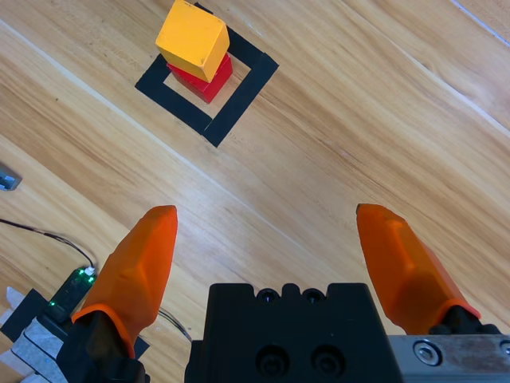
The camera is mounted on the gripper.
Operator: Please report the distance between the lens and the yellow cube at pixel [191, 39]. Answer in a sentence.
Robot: From the look of it, the yellow cube at pixel [191, 39] is 9.0 in from the camera.
